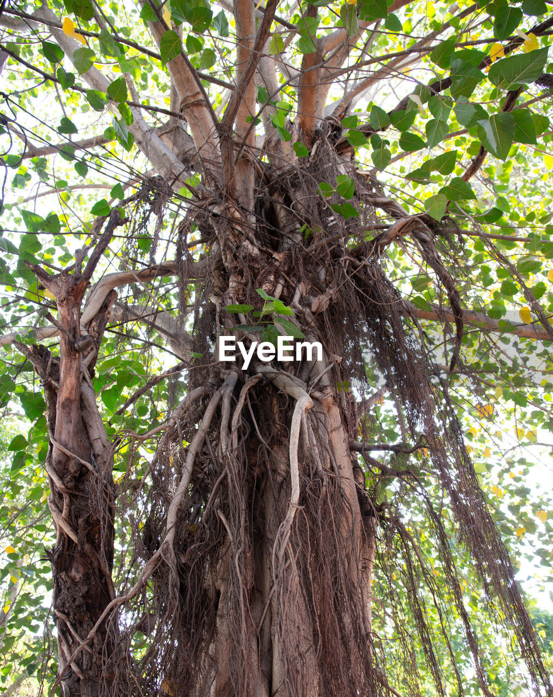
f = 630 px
Need the closer of the smooth bark branch at (139, 123) and the aerial root at (240, 408) to the camera.
aerial root
What's the straight distance from the smooth bark branch at (139, 123) over to the aerial root at (240, 408)? Give it in meters. Just the number.
1.67
